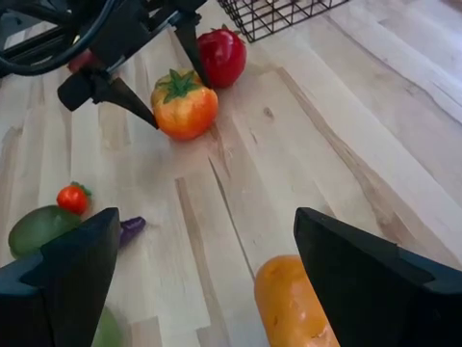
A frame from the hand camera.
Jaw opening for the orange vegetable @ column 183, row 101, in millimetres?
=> 79 mm.
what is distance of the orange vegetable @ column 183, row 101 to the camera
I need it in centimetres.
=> 33.7 cm.
